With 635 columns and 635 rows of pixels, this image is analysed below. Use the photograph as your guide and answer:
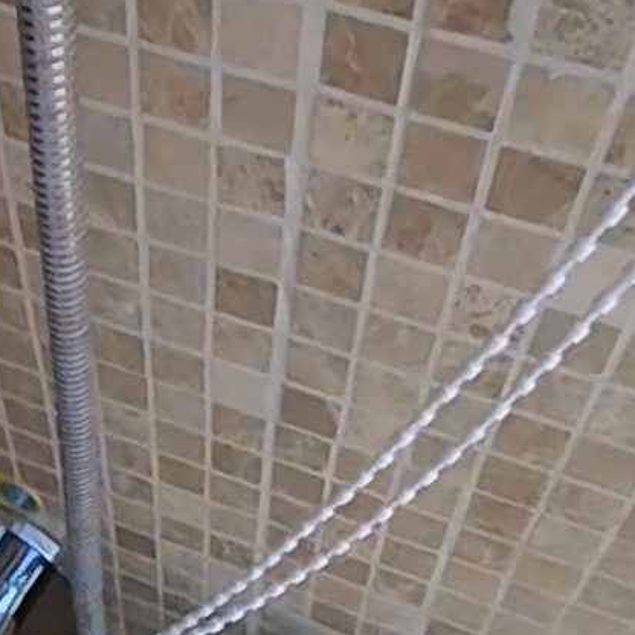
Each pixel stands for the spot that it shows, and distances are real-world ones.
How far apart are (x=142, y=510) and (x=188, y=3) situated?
311 millimetres

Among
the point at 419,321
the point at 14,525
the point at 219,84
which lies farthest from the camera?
the point at 14,525

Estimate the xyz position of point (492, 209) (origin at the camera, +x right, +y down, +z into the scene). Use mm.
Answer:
(53, -33, 297)

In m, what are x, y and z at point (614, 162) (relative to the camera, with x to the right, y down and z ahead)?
(0.082, -0.043, 0.271)

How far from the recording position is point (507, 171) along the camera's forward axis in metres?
0.286

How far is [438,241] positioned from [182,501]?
9.45 inches

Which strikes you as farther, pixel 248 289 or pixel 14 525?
pixel 14 525

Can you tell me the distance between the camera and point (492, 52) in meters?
0.260

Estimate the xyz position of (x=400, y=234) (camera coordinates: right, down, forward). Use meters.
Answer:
(0.027, -0.027, 0.316)

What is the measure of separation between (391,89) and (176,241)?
11.3 cm

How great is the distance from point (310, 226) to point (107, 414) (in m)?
0.172

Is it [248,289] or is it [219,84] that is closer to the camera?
[219,84]

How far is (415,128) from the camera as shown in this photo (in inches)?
11.21

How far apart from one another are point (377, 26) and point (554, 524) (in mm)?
223

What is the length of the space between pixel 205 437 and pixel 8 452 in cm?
14.6

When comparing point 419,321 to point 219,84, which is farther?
point 419,321

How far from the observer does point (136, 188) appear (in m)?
0.339

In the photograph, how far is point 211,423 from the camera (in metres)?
0.431

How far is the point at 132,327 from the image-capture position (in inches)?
15.70

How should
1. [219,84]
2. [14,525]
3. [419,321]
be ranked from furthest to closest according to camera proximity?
1. [14,525]
2. [419,321]
3. [219,84]

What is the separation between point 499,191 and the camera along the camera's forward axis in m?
0.292

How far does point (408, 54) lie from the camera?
0.267m

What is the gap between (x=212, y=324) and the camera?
38.1 centimetres
